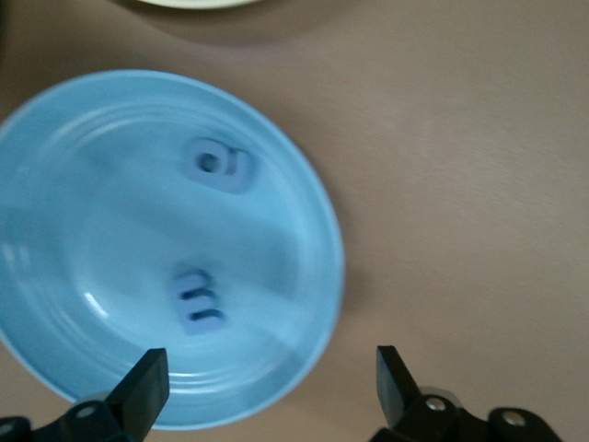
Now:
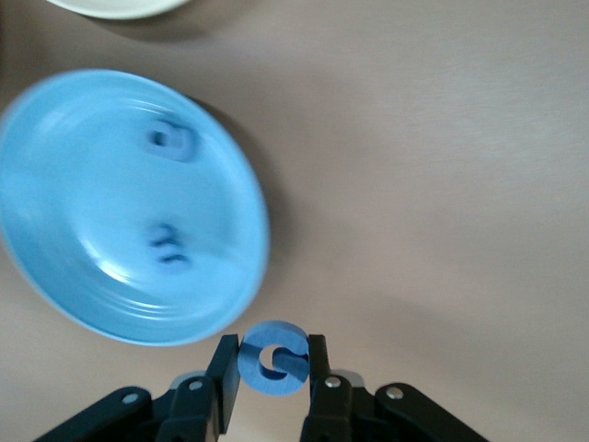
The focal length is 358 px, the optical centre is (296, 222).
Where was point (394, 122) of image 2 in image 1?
[497, 158]
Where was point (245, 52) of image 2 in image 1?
[327, 64]
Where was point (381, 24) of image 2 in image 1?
[494, 44]
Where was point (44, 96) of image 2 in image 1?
[62, 99]
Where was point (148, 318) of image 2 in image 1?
hidden
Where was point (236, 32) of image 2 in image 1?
[319, 40]
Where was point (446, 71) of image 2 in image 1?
[564, 102]
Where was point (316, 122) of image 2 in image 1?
[404, 154]
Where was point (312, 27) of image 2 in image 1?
[412, 41]
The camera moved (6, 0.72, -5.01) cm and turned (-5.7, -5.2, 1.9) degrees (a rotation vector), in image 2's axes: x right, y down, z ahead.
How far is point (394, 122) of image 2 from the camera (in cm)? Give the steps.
Same point in image 1: (497, 158)
Lens distortion: small
Without the rotation = (497, 158) rotated by (5.7, 5.2, -1.9) degrees = (545, 108)
Parallax in x = 545 - 394 = 151 px
Pixels from centre = 545 - 296 = 249 px
Depth = (focal length × move right - pixels from centre × move ahead) / parallax = (358 × 6 - 249 × (-5.01)) / 151 = (2148 - (-1247.49)) / 151 = 3395.49 / 151 = 22.5 cm
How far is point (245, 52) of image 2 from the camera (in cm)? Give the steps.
Same point in image 1: (327, 64)
Lens distortion: small
Without the rotation = (327, 64) rotated by (5.7, 5.2, -1.9) degrees = (356, 16)
Parallax in x = 356 - 245 = 111 px
Pixels from centre = 356 - 296 = 60 px
Depth = (focal length × move right - pixels from centre × move ahead) / parallax = (358 × 6 - 60 × (-5.01)) / 111 = (2148 - (-300.6)) / 111 = 2448.6 / 111 = 22.1 cm
